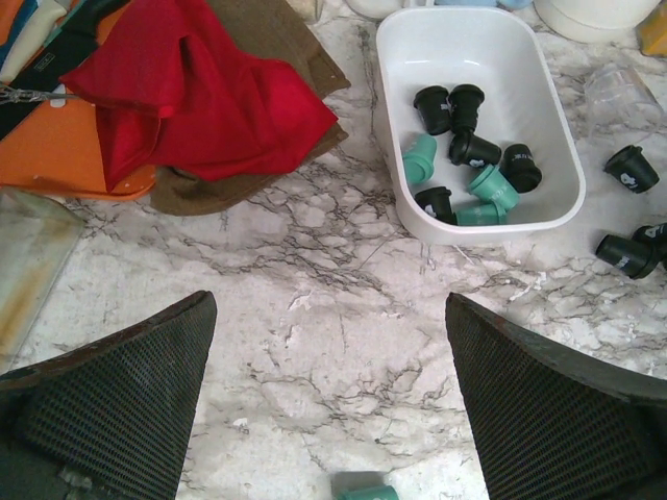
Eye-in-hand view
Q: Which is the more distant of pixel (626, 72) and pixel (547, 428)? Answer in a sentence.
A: Of the pair pixel (626, 72) and pixel (547, 428), the one farther out is pixel (626, 72).
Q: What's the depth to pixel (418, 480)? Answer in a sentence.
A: The depth of pixel (418, 480) is 0.319 meters.
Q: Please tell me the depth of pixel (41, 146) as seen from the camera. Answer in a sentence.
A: Looking through the camera, pixel (41, 146) is about 0.393 meters away.
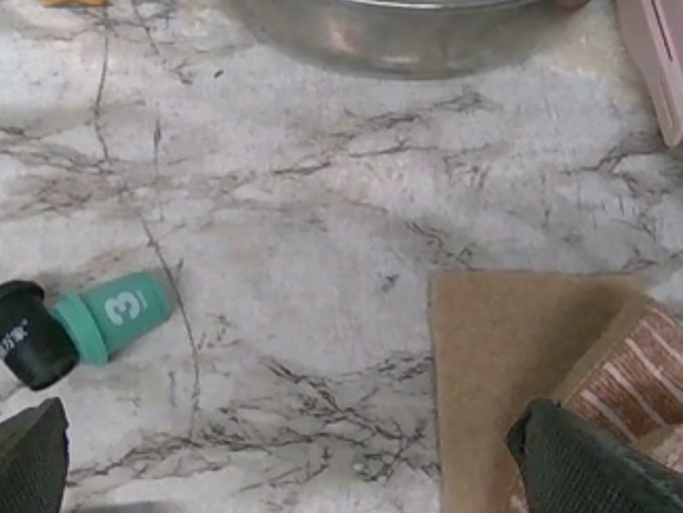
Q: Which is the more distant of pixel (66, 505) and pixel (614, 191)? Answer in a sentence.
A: Of the pair pixel (66, 505) and pixel (614, 191), the one farther out is pixel (614, 191).
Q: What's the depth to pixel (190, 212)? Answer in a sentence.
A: The depth of pixel (190, 212) is 0.416 meters.
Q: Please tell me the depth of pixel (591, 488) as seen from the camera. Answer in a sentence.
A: Looking through the camera, pixel (591, 488) is about 0.113 meters away.
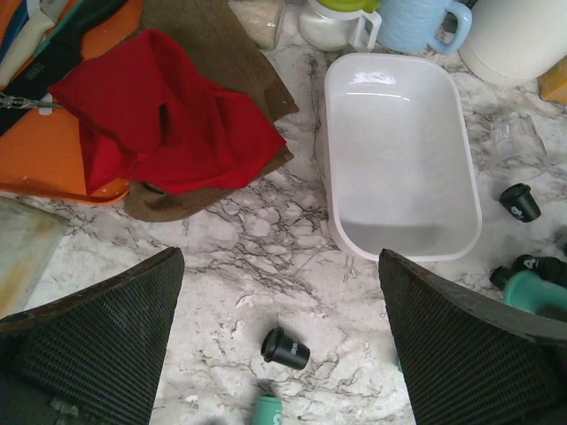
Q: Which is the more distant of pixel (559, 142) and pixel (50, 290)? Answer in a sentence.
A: Of the pair pixel (559, 142) and pixel (50, 290), the one farther out is pixel (559, 142).
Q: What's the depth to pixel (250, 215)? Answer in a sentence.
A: The depth of pixel (250, 215) is 0.403 meters.
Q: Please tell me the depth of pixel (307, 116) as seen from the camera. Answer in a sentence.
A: Looking through the camera, pixel (307, 116) is about 0.448 meters away.
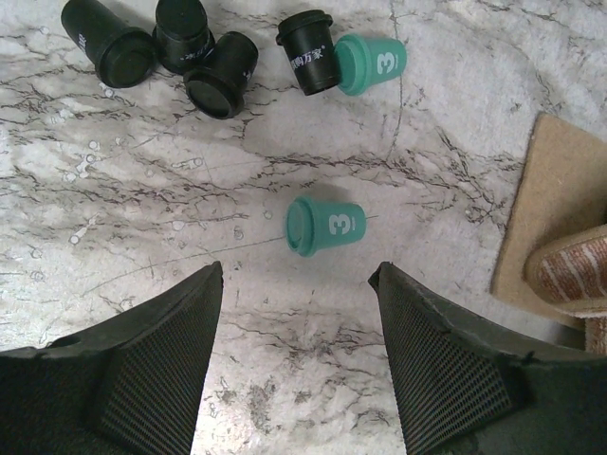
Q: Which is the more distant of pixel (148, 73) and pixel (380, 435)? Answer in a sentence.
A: Of the pair pixel (148, 73) and pixel (380, 435), the one farther out is pixel (380, 435).
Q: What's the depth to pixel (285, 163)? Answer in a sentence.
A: The depth of pixel (285, 163) is 0.242 meters.
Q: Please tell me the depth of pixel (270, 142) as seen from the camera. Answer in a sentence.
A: Looking through the camera, pixel (270, 142) is about 0.240 meters away.
